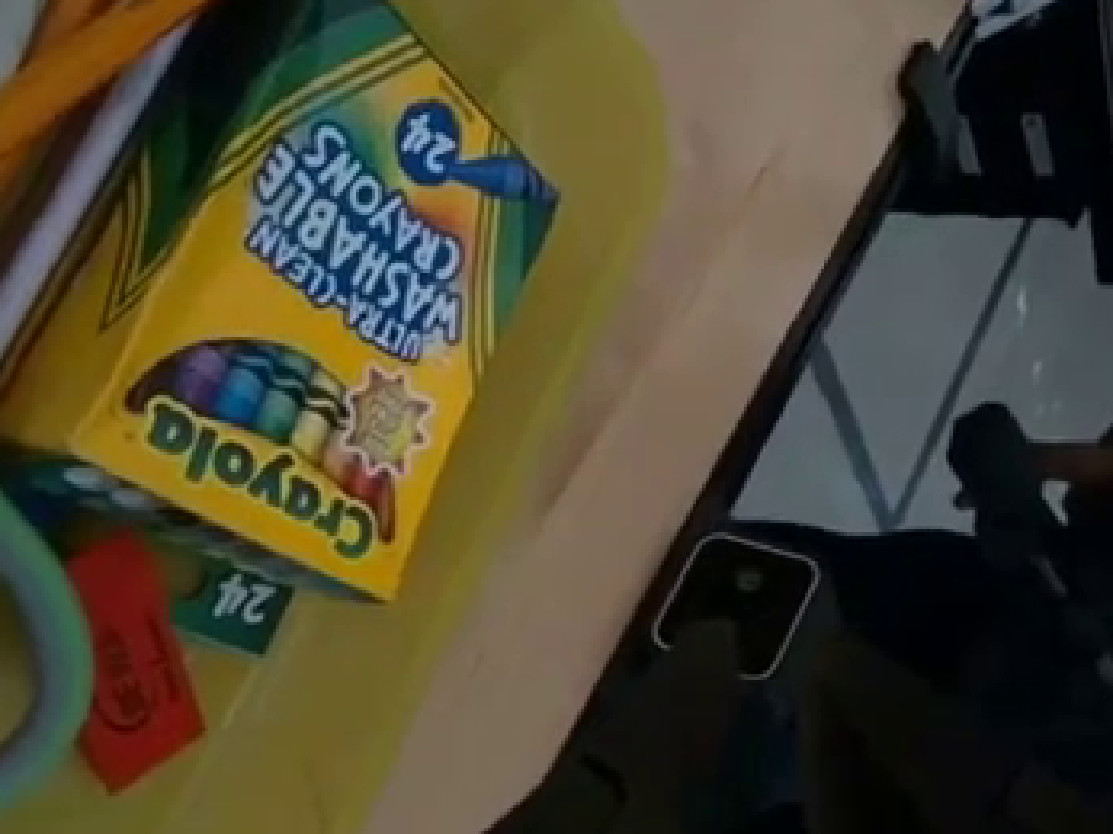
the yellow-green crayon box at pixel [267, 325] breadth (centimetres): 7.4
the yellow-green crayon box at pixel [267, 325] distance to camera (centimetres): 17.7
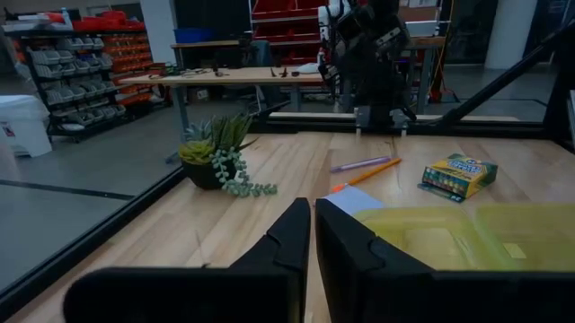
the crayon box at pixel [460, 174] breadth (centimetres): 10.0
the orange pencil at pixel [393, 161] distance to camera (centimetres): 57.3
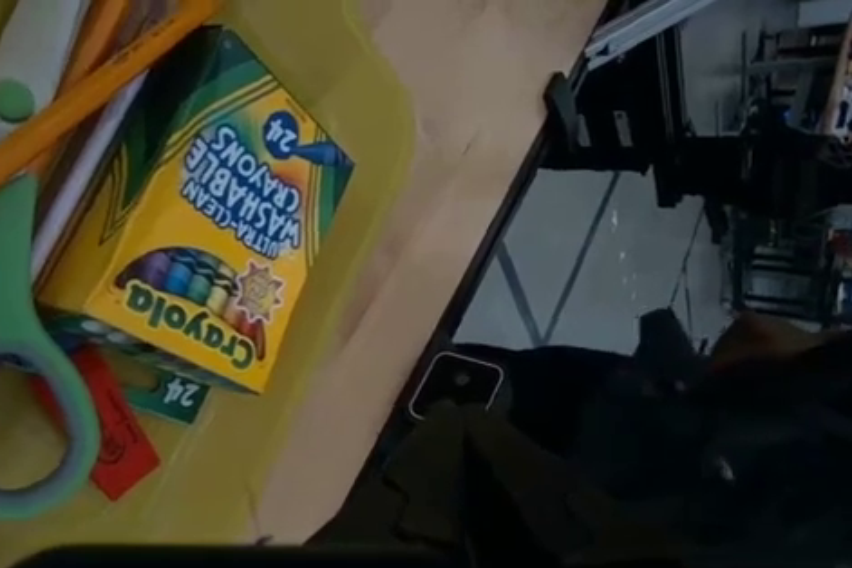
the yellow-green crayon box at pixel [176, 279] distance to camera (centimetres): 17.4
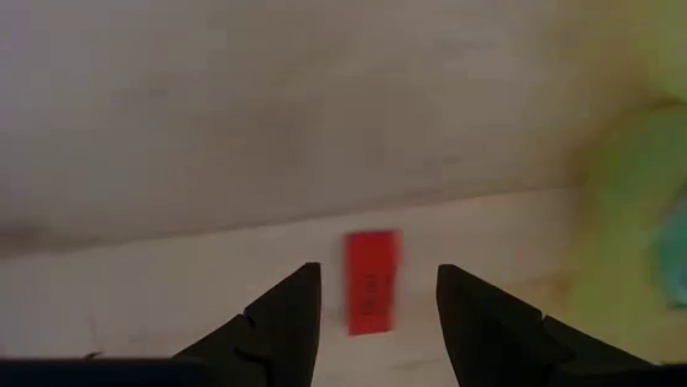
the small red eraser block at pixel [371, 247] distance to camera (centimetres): 15.5
